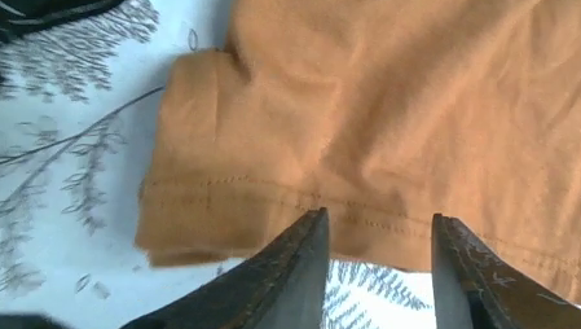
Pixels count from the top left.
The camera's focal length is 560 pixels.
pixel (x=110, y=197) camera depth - 16.9 cm.
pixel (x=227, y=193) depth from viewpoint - 16.0 cm.
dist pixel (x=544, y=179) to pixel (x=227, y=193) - 12.0 cm.
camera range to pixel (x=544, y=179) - 20.0 cm.
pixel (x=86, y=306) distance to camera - 17.4 cm.
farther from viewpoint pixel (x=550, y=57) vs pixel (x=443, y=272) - Pixel (x=550, y=57).
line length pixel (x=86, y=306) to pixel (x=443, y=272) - 10.8 cm.
